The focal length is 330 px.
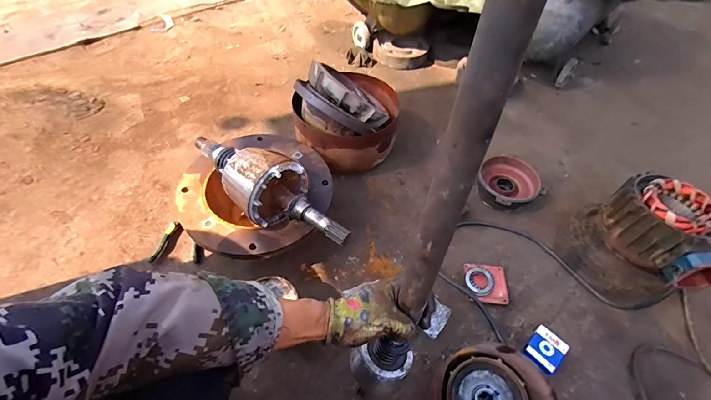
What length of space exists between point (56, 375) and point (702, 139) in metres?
1.84

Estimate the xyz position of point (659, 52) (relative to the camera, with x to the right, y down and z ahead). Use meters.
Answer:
(1.511, -0.732, 1.640)

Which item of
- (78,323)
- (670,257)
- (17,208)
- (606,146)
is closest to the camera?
(78,323)

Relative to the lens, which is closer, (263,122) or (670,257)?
(670,257)

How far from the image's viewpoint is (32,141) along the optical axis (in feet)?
3.51

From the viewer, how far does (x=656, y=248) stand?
693 mm

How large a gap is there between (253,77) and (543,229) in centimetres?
117.4

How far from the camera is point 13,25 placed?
4.865 feet

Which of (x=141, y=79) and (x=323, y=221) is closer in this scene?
(x=323, y=221)

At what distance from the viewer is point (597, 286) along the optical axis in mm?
780

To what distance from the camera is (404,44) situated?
4.613 feet

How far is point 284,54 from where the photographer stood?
1460 mm

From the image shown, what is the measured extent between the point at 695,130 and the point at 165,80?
6.798ft

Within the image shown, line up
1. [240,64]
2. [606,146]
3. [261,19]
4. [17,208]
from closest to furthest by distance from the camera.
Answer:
[17,208] < [606,146] < [240,64] < [261,19]

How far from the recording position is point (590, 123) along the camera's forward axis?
129.2cm

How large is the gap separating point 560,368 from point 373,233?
509 millimetres

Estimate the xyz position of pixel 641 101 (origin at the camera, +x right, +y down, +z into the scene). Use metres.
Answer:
(1.187, -0.408, 1.370)

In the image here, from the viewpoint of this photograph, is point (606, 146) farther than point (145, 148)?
Yes

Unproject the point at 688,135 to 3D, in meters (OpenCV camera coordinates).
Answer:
(1.262, -0.244, 1.252)

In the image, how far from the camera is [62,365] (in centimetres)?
25.1

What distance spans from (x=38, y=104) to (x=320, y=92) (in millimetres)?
1095

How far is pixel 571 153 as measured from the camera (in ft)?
3.63

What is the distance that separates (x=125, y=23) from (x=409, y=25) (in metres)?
1.29
